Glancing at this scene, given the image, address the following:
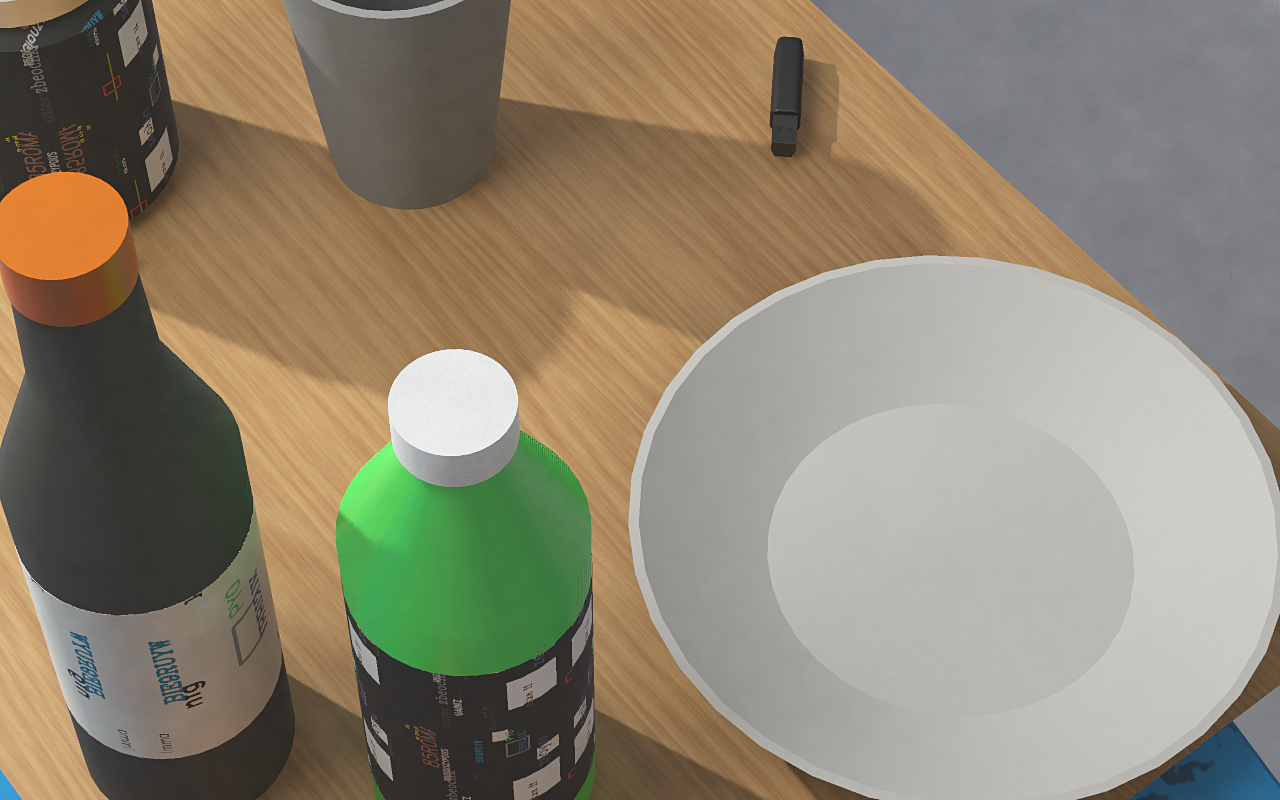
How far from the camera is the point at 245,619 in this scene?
74.3cm

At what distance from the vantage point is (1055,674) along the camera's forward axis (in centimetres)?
82.9

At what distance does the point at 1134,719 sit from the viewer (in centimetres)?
80.8

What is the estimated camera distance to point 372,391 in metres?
0.889

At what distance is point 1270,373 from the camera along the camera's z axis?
6.485 feet

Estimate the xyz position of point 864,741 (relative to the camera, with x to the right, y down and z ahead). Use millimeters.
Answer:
(62, 95, 806)

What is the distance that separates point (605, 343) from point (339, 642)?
13.1 cm

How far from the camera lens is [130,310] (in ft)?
2.123

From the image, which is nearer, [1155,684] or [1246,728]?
[1155,684]

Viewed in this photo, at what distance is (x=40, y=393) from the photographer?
0.664m

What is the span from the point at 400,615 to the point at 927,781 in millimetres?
174

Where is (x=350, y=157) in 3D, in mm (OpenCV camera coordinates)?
(-91, -76, 913)

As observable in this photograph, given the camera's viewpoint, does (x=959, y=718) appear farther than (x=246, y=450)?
No

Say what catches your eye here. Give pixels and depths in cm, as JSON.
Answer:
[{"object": "bottle", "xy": [134, 517], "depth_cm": 68.4}]

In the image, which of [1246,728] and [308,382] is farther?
[1246,728]

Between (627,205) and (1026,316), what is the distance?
0.136m

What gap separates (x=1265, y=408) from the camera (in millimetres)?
1960

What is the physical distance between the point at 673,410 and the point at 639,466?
2.3cm
